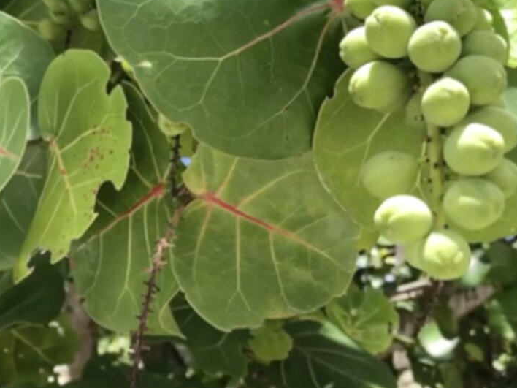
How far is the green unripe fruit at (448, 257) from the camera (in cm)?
39.2
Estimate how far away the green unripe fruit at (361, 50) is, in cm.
45.8
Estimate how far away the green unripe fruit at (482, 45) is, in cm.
43.2
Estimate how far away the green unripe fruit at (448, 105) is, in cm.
40.7
